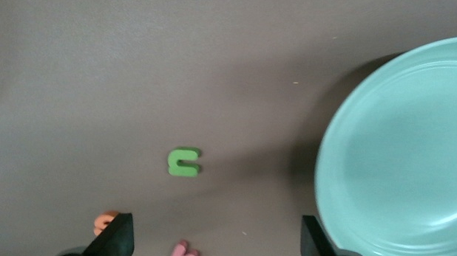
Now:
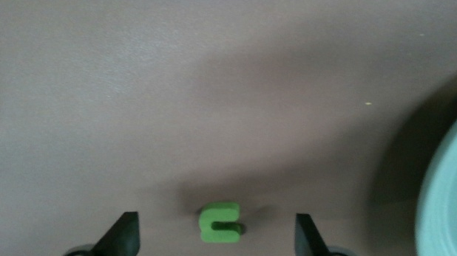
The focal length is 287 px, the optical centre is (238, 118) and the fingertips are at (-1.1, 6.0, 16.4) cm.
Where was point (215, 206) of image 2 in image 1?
[181, 149]
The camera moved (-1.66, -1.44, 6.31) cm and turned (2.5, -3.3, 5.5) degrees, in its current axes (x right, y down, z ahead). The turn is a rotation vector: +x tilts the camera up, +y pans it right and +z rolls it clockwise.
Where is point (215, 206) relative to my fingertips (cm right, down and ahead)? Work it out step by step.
In image 1: (181, 149)
Lens distortion: small
With the camera's turn undone = (181, 149) rotated by (-2.5, 3.3, -5.5) degrees = (202, 166)
Shift in y = 166 - 206 = -40 px
Pixels from centre = 166 - 118 = 48 px
Depth = (focal length · move down - pixels from centre · move ahead) / shift = (287 · (-1.44) - 48 · 6.31) / (-40) = (-413.28 - 302.88) / (-40) = -716.16 / (-40) = 17.9 cm
Right of the camera = (x - centre x) · depth / focal length = (215 - 238) · 17.9 / 287 = -1.4 cm
Down from the camera = (y - centre y) · depth / focal length = (206 - 118) · 17.9 / 287 = 5.5 cm
From the fingertips = (right, down, depth) - fingertips = (-1.4, 5.5, 17.9) - (-1.1, 6.0, 16.4) = (-0.3, -0.5, 1.5) cm
Would the fingertips close on that exact spot? no
